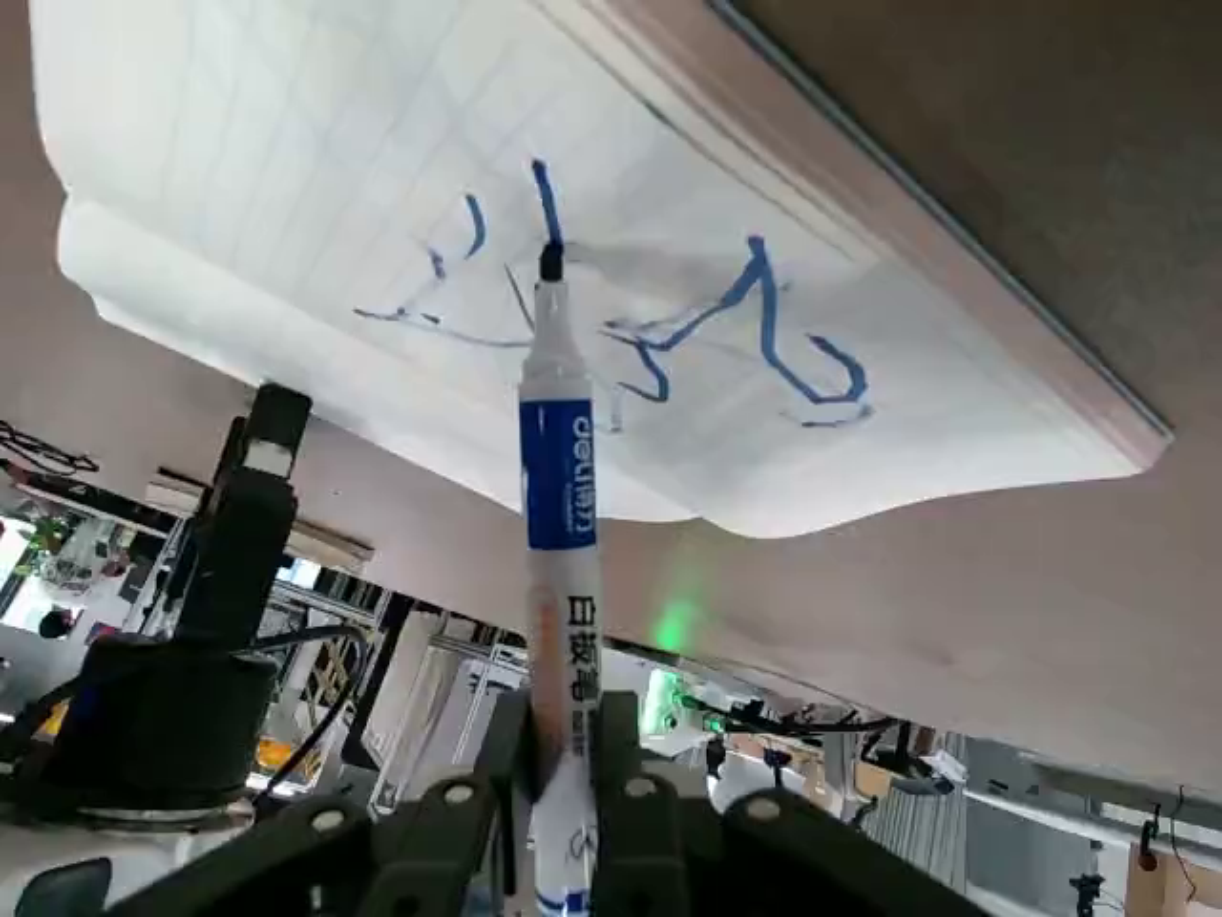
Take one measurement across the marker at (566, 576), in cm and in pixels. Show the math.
True span ≈ 1.3 cm
Edge pixels: (530, 578), (597, 575)
Span in the image = sqrt((597 - 530)^2 + (578 - 575)^2) = 67 px
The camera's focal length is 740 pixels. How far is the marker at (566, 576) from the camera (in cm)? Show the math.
Distance from the camera = focal length * true span / span in the image = 740 * 1.3 / 67 = 14.4 cm
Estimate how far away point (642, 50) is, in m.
0.095
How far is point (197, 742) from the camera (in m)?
0.288
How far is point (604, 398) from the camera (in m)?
0.193
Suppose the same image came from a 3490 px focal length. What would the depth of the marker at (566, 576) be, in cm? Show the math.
Distance from the camera = focal length * true span / span in the image = 3490 * 1.3 / 67 = 67.7 cm
